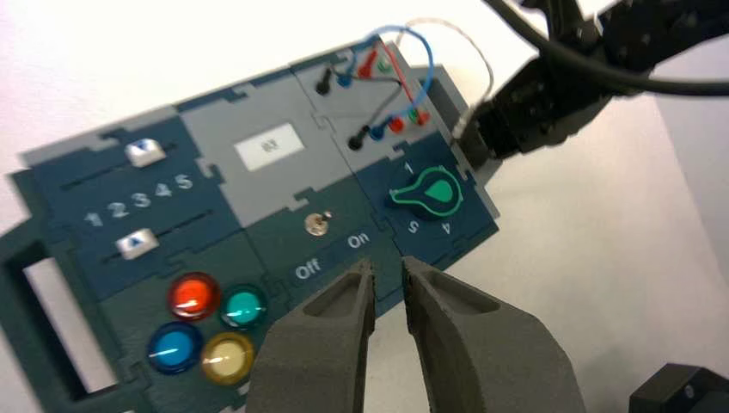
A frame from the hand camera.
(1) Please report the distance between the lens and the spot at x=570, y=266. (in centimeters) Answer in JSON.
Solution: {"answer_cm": 47.2}
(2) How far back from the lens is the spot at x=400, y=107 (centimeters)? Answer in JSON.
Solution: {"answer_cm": 34.4}
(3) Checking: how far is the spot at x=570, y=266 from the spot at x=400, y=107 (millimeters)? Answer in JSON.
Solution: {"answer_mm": 310}
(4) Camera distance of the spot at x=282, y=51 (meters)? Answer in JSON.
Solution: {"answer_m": 0.416}
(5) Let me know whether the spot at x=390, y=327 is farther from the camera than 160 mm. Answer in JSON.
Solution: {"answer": true}
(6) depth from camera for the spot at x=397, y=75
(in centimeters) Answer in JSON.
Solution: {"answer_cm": 35.3}
